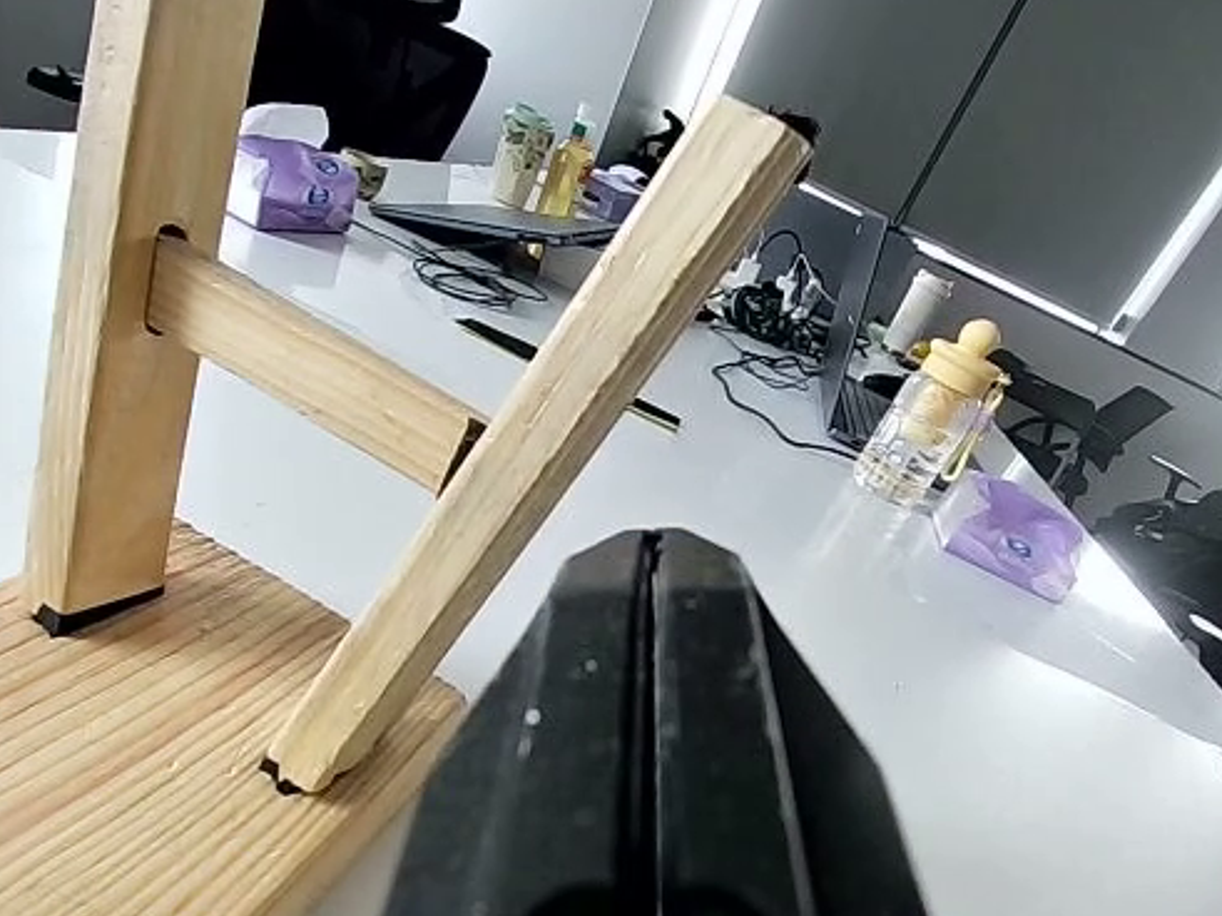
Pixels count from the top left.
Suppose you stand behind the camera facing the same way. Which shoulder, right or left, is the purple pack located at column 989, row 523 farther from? left
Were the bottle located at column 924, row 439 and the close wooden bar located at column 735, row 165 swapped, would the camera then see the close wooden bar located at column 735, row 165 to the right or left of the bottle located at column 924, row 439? right
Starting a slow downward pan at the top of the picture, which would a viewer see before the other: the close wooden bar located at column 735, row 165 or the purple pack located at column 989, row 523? the close wooden bar
